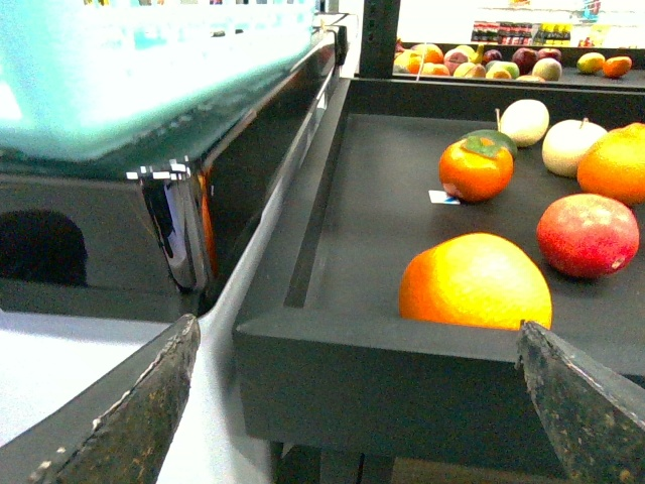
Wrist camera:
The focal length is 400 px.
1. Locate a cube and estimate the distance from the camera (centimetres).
cube not visible
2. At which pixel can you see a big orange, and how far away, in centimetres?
(477, 283), 21.8 centimeters
